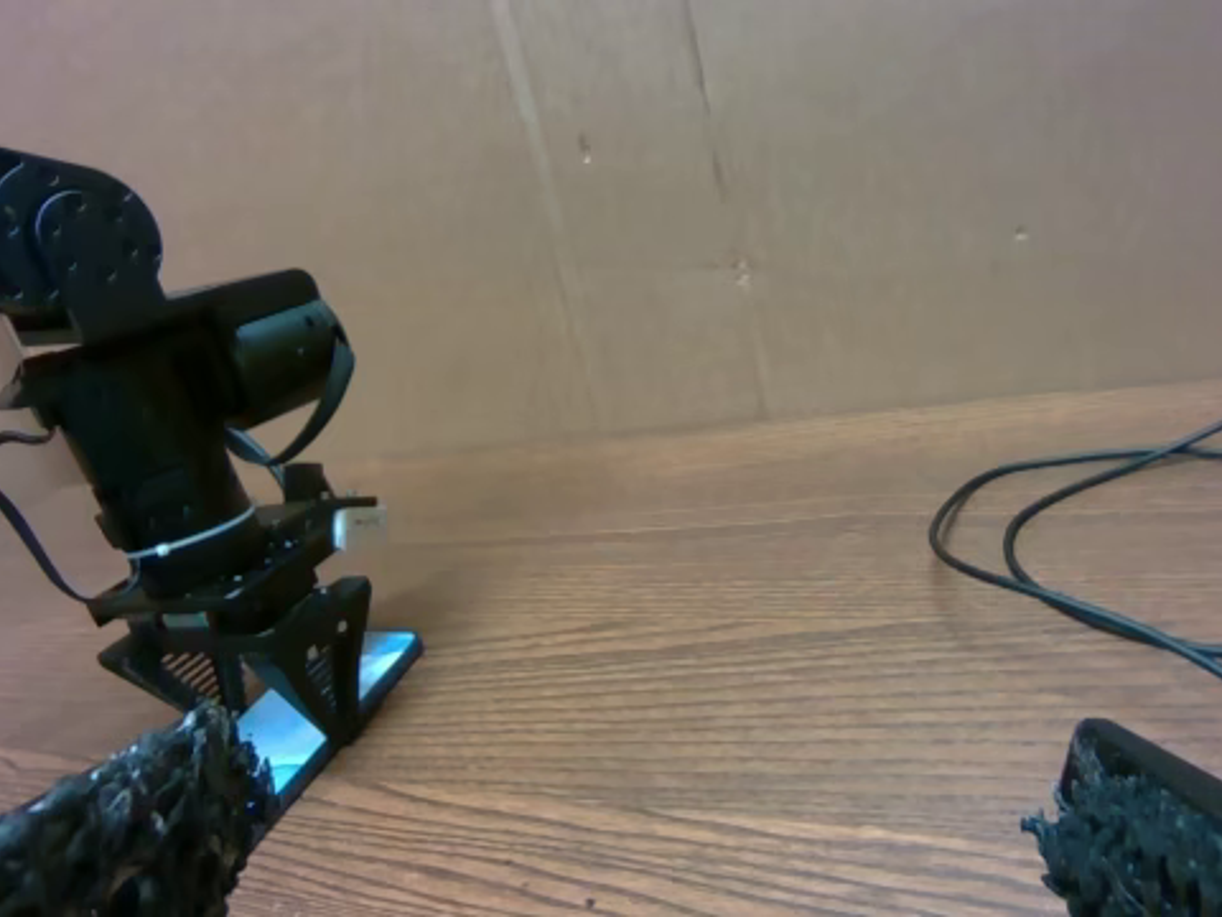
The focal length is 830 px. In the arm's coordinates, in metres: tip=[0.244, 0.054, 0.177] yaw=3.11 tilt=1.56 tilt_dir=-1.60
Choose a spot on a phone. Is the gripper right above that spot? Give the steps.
Phone: pixel (294, 739)
Going straight down, the gripper lands: below the image
Error right in the image ≈ -0.234 m
Error up in the image ≈ 0.236 m
Image right, in the arm's axes = (cos(yaw), sin(yaw)) = (cos(3.11), sin(3.11)) = (-1.000, 0.032)
Image up, in the arm's axes = (-sin(yaw), cos(yaw)) = (-0.032, -1.000)
Move = error right × image right + error up × image up = -0.234 × (-1.000, 0.032) + 0.236 × (-0.032, -1.000) = (0.226, -0.243) m
Goal = tip + move = (0.244, 0.054) + (0.226, -0.243) = (0.470, -0.189) m
Distance to move = √(0.226² + (-0.243)²) = 0.332 m
Lined up (within 0.02 m)? 0.332 ≥ 0.02, so no
